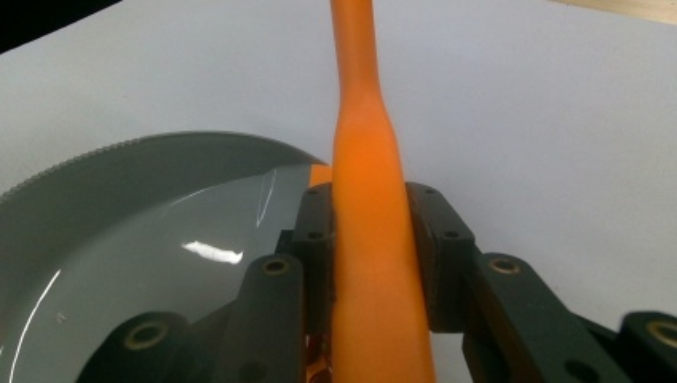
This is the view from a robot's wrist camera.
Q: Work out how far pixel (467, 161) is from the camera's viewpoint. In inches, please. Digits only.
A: 7.6
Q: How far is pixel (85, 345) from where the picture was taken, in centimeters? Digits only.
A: 13.5
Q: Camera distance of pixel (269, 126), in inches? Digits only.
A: 8.8
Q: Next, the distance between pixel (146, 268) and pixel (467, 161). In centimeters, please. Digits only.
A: 17.4
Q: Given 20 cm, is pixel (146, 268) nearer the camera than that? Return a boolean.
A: True
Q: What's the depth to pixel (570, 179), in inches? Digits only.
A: 7.1
